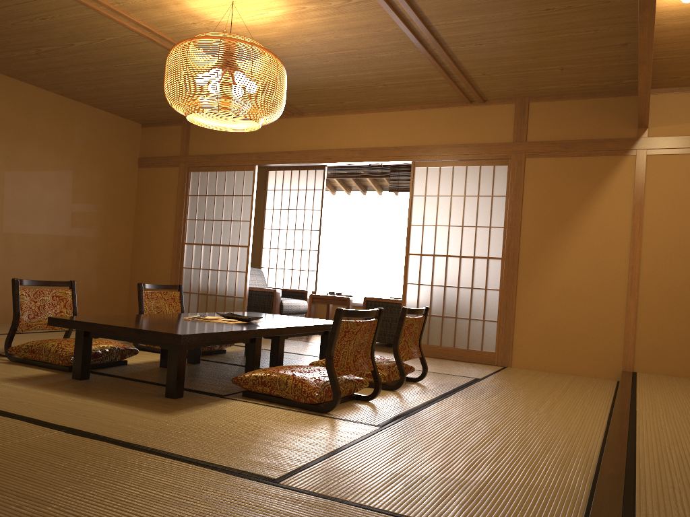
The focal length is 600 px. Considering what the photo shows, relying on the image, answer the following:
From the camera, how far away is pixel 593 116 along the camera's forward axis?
5.28 meters

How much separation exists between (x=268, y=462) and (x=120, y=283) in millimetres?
5912

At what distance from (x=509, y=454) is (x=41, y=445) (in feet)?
6.07

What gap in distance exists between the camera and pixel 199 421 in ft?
8.92

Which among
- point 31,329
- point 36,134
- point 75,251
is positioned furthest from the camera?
point 75,251

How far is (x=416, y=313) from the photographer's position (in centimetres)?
397

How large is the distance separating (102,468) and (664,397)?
11.0 feet

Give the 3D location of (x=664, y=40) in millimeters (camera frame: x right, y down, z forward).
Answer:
(2208, -1588, 4125)

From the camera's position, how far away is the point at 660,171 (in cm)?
503

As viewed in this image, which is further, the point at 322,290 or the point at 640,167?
the point at 322,290

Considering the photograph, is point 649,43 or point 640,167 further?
point 640,167

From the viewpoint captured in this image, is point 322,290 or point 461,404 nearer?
point 461,404

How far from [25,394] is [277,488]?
5.78 ft

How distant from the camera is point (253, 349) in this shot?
3790 millimetres

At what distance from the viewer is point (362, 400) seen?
3.44m

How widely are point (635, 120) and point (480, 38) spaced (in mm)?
1767

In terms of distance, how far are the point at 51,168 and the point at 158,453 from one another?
17.4ft

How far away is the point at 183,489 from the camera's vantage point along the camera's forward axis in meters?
1.87

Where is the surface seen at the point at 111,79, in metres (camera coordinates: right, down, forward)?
(-2.30, -1.88, 5.87)

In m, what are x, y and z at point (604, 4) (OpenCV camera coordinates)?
(1.60, -1.64, 3.68)

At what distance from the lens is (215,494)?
6.04ft

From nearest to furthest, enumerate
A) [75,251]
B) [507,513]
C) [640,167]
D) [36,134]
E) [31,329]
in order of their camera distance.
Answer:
[507,513], [31,329], [640,167], [36,134], [75,251]

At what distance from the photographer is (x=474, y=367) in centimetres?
533
